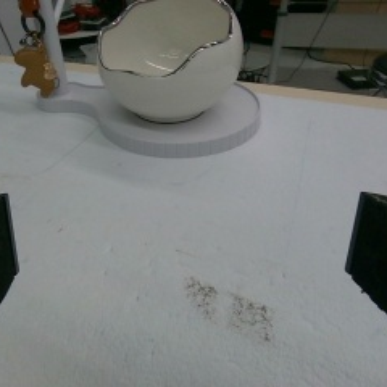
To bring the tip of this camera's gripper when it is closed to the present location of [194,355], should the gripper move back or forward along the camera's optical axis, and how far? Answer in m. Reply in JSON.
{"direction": "forward", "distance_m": 0.062}

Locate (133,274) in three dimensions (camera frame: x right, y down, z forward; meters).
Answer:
(-0.037, 0.050, 0.212)

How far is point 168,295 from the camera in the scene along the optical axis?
0.659ft

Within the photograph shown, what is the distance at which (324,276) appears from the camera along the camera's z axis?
0.717 ft

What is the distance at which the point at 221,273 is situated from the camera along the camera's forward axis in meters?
0.216

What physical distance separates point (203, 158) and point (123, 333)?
0.572 ft

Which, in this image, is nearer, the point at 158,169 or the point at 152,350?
the point at 152,350

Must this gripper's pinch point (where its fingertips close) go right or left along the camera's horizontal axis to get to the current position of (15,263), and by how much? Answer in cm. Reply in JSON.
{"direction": "left", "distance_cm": 3.9}

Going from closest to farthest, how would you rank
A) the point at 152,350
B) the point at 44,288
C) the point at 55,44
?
the point at 152,350 → the point at 44,288 → the point at 55,44

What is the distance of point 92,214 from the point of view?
9.90 inches

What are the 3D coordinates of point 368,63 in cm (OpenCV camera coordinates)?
(98.4, -74.1, 214.6)

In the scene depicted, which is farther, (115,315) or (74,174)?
(74,174)

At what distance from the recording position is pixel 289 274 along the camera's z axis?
0.714 feet

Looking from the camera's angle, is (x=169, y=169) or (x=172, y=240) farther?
(x=169, y=169)

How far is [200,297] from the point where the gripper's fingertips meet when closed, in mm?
104

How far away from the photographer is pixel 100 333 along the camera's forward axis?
0.181 meters

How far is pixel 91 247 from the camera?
0.745 ft

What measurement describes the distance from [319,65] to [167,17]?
226.0cm

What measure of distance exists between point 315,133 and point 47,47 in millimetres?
286

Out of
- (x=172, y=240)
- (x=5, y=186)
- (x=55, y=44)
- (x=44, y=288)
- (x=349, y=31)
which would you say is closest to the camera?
(x=44, y=288)

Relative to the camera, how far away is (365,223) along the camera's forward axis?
0.290 feet

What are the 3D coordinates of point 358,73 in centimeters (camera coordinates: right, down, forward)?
(93.3, -68.8, 214.8)

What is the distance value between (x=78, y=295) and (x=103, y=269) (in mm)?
23

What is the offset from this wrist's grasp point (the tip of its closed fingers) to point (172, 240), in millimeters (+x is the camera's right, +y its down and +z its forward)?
(-8, 25, 122)

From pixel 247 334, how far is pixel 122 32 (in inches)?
11.77

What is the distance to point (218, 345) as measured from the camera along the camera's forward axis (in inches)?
7.08

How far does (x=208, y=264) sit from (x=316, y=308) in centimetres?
6.3
